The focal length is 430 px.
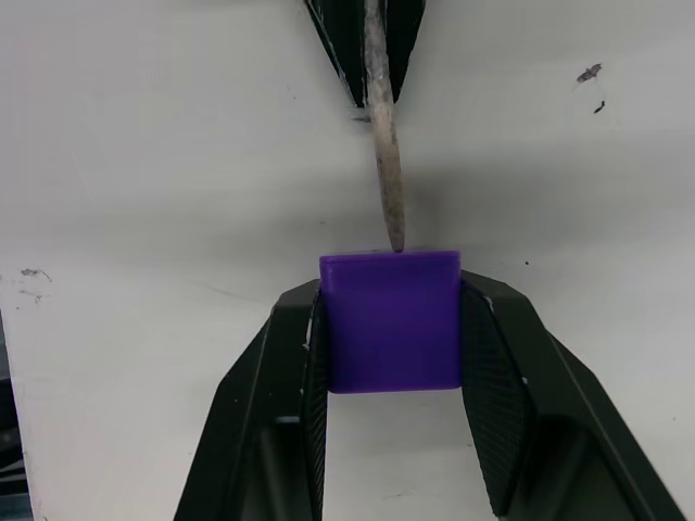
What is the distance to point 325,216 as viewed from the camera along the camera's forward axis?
11.2 centimetres

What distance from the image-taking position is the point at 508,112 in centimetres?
11.3

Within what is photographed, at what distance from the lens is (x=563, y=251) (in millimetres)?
114

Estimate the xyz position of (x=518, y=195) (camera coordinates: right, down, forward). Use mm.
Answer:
(45, -16, 113)

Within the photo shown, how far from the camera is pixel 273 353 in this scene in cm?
6.8

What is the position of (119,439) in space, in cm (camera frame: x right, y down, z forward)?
(-6.2, 4.9, 11.3)

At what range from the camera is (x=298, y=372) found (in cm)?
6.4

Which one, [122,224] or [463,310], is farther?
[122,224]

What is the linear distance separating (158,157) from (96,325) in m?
0.048

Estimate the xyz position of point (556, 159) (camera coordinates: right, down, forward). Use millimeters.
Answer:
(56, -26, 114)

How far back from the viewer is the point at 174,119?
0.366 feet

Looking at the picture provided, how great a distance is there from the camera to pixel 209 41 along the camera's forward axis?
0.111 m

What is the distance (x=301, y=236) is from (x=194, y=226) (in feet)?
0.093

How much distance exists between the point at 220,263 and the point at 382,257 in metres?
0.049

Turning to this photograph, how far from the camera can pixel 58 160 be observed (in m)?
0.112

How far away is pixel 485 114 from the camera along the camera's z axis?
11.2 centimetres

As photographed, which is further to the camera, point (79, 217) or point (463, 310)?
point (79, 217)

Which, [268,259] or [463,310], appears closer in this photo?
[463,310]

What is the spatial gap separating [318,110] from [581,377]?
0.281 feet

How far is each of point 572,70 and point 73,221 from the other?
0.461 ft

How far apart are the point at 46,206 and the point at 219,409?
0.088m
